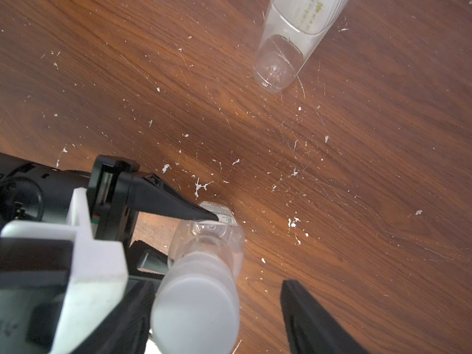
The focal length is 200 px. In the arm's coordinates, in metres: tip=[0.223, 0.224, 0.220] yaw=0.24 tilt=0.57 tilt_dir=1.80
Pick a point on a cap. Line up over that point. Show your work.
Cap: at (194, 307)
Going straight down, the gripper lands at: (210, 291)
Offset right in the image ~ -0.007 m
Offset up in the image ~ 0.000 m
Image right, in the arm's axes = (cos(yaw), sin(yaw)) = (cos(0.24), sin(0.24)) = (0.971, 0.238)
Image up, in the arm's axes = (-sin(yaw), cos(yaw)) = (-0.238, 0.971)
Move = offset right * image right + offset up * image up = -0.007 * (0.971, 0.238) + 0.000 * (-0.238, 0.971) = (-0.007, -0.002) m
Target = tip + move = (0.223, 0.224) + (-0.007, -0.002) = (0.216, 0.222) m
Length of the move = sqrt((-0.007)**2 + (-0.002)**2) = 0.007 m
Lined up to begin with (within 0.02 m)? 0.007 < 0.02, so yes
